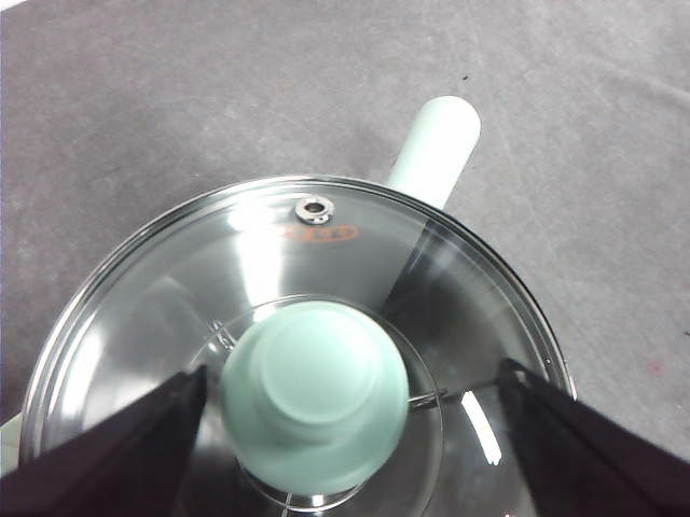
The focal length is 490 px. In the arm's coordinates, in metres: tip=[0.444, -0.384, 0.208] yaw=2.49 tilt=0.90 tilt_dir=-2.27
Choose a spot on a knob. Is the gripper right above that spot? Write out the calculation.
Knob: pixel (315, 394)
Where the gripper would land: (356, 376)
Gap right in the image ≈ -0.010 m
Gap up in the image ≈ -0.008 m
Image right, in the arm's axes = (cos(yaw), sin(yaw)) = (cos(2.49), sin(2.49)) = (-0.795, 0.606)
Image up, in the arm's axes = (-sin(yaw), cos(yaw)) = (-0.606, -0.795)
Move = gap right × image right + gap up × image up = -0.010 × (-0.795, 0.606) + (-0.008) × (-0.606, -0.795) = (0.013, 0.000) m
New position = tip + move = (0.444, -0.384) + (0.013, 0.000) = (0.457, -0.384) m
Distance to move = √(0.013² + 0.000²) = 0.013 m
Lined up (within 0.02 m)? 0.013 < 0.02, so yes
